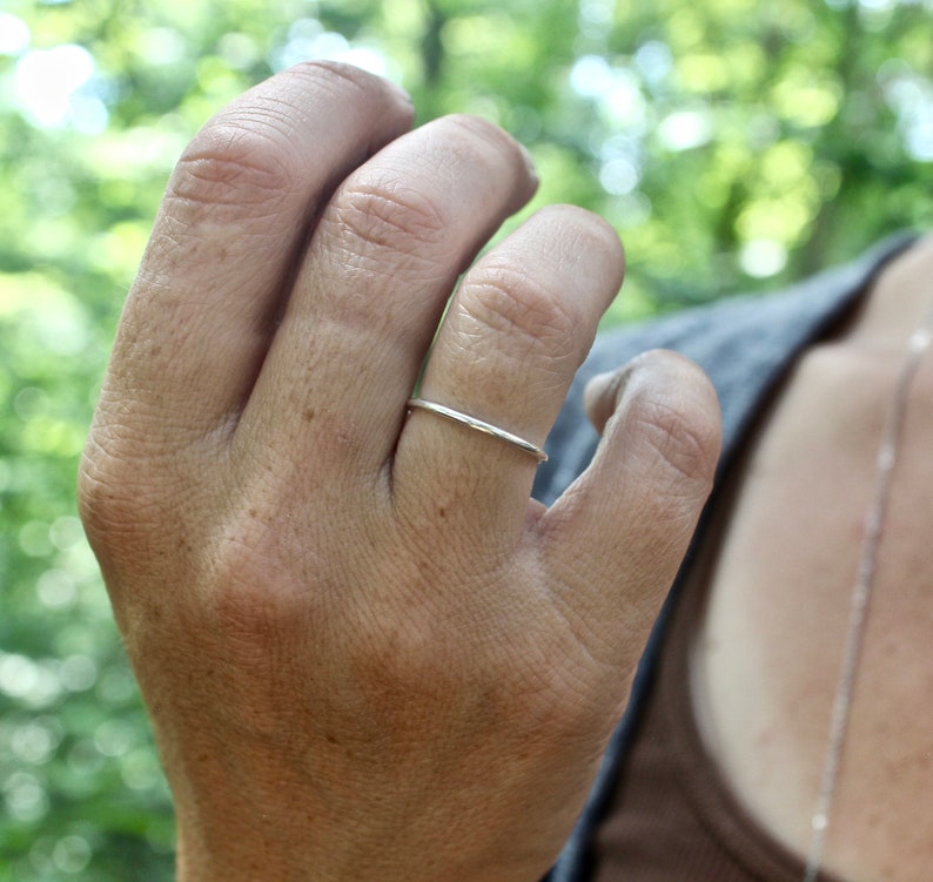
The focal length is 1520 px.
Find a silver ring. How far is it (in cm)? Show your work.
Location: (480, 426)
Edge pixels: (409, 398), (546, 455)
Apparent size = sqrt((546 - 409)**2 + (455 - 398)**2) = 148 px
Actual size ~ 1.9 cm
Depth = focal length * actual size / apparent size = 1520 * 1.9 / 148 = 19.5 cm
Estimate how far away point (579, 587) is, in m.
0.206
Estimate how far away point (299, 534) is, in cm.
20.1
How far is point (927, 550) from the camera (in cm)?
28.6
